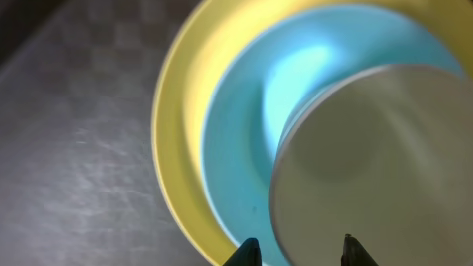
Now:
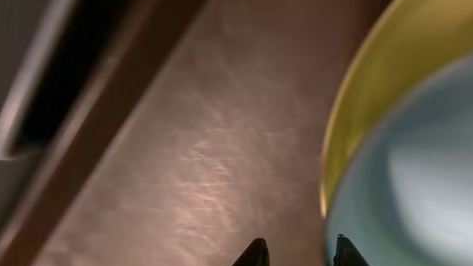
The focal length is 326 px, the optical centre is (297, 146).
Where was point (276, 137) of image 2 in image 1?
[130, 105]
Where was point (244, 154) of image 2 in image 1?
[102, 118]
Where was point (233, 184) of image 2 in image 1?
[91, 144]
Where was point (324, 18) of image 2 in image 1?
[170, 18]
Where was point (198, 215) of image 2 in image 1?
[56, 172]
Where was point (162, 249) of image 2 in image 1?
[15, 206]
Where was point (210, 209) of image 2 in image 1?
[68, 166]
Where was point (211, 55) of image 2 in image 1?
[79, 34]
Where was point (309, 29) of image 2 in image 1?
[158, 24]
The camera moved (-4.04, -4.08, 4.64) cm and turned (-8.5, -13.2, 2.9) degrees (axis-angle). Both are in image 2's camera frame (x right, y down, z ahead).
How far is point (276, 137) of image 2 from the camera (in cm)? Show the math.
Same point in image 1: (130, 105)
Lens distortion: small
With the camera's turn undone = (130, 105) rotated by (8.5, 13.2, -2.9) degrees = (210, 66)
Disparity in y = 66 - 137 = -71 px
Pixels from centre = 66 - 146 = -80 px
Depth = (focal length * move down - pixels from centre * move ahead) / disparity = (326 * (-4.08) - (-80) * 4.64) / (-71) = (-1330.08 - (-371.2)) / (-71) = -958.88 / (-71) = 13.5 cm
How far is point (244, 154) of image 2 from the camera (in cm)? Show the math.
Same point in image 1: (102, 118)
Lens distortion: small
With the camera's turn undone = (102, 118) rotated by (8.5, 13.2, -2.9) degrees = (188, 81)
Disparity in y = 81 - 154 = -73 px
Pixels from centre = 81 - 146 = -65 px
Depth = (focal length * move down - pixels from centre * move ahead) / disparity = (326 * (-4.08) - (-65) * 4.64) / (-73) = (-1330.08 - (-301.6)) / (-73) = -1028.48 / (-73) = 14.1 cm
